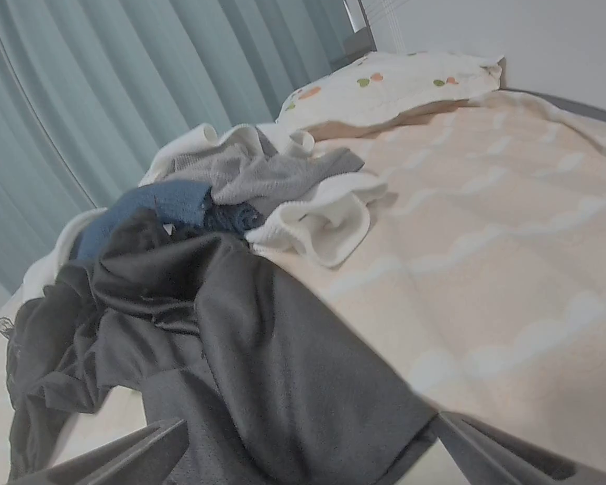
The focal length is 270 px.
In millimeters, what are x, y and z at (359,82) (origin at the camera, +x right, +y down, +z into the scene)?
(97, -282, 444)

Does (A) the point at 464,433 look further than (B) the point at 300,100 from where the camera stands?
No

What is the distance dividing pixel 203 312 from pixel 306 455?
0.095 metres

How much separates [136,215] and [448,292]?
23.7cm

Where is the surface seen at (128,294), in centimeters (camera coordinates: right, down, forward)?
(-13.3, 3.6, 18.2)

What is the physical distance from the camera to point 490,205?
188mm

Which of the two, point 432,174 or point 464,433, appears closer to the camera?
point 464,433

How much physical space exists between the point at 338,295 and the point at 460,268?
0.257 feet

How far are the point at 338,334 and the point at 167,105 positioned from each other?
1.520 metres

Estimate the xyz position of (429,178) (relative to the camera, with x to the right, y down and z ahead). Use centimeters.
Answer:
(12.5, -6.6, 25.6)

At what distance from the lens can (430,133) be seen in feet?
1.172

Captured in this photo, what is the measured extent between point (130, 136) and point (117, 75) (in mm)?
336

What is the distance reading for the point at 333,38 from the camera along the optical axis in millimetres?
1193

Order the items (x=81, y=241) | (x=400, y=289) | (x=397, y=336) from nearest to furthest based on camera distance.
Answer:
1. (x=397, y=336)
2. (x=400, y=289)
3. (x=81, y=241)

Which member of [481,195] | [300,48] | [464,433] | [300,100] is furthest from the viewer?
[300,48]

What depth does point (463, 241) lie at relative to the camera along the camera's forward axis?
16.8 centimetres

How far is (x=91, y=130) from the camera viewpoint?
1249 millimetres

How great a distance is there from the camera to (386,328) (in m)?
0.136

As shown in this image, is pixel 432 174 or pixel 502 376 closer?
pixel 502 376

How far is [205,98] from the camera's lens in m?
1.255

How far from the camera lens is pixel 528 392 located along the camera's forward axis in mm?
80

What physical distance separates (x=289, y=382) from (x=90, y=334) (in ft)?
0.664

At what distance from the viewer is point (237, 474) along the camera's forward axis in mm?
81
